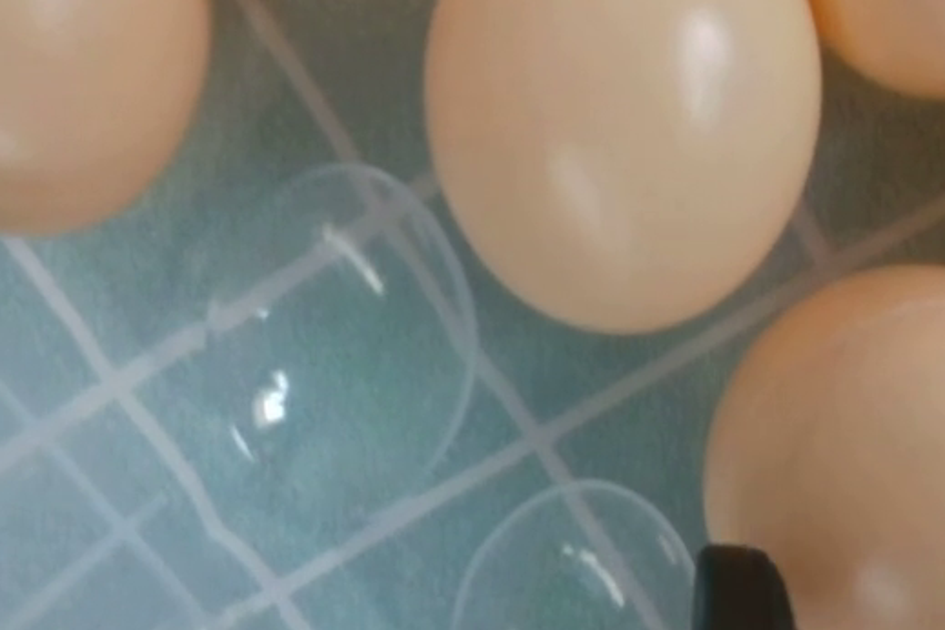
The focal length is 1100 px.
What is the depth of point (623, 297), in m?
0.12
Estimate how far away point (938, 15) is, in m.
0.11
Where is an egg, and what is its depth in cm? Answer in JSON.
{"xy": [621, 99], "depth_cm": 10.7}
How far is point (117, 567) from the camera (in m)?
0.17
